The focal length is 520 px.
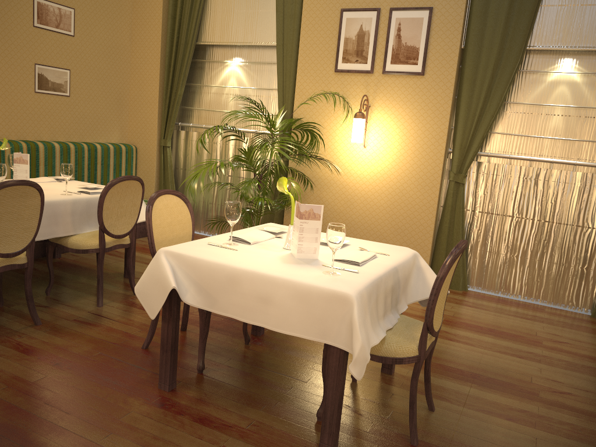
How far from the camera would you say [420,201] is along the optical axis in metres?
5.07

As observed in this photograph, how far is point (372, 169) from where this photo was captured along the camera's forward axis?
17.2 feet

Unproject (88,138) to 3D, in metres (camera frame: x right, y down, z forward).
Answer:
(-2.47, -1.00, 6.09)

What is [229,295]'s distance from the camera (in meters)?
2.35

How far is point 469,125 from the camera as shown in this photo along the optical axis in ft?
15.8

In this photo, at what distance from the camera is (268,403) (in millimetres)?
2631

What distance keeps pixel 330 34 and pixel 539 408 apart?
3959mm

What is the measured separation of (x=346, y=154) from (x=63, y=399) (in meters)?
3.65

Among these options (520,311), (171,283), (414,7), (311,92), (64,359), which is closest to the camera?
(171,283)

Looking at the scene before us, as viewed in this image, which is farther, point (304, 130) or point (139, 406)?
point (304, 130)

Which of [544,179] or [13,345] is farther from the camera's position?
[544,179]

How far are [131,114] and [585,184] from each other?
518 centimetres

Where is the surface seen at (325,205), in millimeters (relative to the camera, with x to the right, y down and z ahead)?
(296, -190, 5528)

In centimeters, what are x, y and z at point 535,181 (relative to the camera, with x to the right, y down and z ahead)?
(220, -39, 477)

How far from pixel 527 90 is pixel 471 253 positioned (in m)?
1.61

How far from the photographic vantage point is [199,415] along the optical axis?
8.08 ft

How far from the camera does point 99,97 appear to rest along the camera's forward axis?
6.14 m

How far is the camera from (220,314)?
238 cm

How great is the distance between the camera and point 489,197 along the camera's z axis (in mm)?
4965

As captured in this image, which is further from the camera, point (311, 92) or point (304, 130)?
point (311, 92)

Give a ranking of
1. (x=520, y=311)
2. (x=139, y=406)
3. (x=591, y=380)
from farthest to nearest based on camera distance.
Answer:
(x=520, y=311) > (x=591, y=380) > (x=139, y=406)

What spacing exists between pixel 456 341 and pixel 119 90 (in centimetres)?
496

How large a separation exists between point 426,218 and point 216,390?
9.98ft
